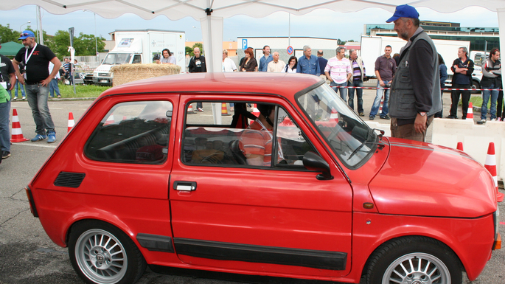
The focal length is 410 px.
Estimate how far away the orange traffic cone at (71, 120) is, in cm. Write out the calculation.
Edges: (70, 111), (68, 132)
True size ~ 38.6 cm
Size in pixels = sqrt((70 - 68)**2 + (132 - 111)**2) = 21 px
Distance = focal length * true size / size in pixels = 410 * 38.6 / 21 = 753.6 cm
